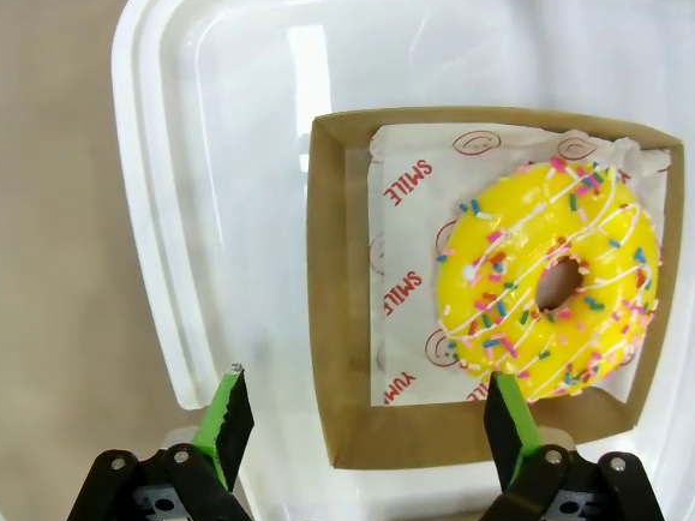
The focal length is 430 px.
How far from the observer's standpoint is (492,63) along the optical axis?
0.487ft

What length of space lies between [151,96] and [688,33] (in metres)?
0.240

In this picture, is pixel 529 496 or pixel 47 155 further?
pixel 47 155

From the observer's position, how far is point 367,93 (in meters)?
0.152

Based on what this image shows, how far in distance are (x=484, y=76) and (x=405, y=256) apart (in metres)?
0.077

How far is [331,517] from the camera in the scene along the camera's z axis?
207 mm

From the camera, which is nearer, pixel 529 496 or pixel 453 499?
pixel 529 496

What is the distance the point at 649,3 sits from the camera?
138 millimetres

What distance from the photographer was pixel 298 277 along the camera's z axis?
17.2 centimetres

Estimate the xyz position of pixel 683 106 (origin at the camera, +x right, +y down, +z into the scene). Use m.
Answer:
(0.158, -0.073, 0.152)

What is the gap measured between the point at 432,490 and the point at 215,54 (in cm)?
22.4

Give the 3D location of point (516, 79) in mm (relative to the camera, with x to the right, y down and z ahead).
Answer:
(65, -70, 150)

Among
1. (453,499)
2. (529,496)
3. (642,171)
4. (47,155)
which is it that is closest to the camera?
(529,496)

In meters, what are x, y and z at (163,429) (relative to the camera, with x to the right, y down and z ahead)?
(-0.095, 0.087, 0.201)

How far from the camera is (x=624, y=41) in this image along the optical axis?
0.145 m

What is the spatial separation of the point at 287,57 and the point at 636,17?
154 mm

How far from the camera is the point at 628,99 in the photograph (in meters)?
0.151

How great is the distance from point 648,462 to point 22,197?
0.382m

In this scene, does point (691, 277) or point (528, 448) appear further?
point (691, 277)

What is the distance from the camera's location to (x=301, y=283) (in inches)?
6.80

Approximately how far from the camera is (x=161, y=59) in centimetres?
13.6

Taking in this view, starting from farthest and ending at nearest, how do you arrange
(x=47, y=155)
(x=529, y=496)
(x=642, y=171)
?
(x=47, y=155), (x=642, y=171), (x=529, y=496)

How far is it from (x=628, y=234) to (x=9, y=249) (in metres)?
0.278
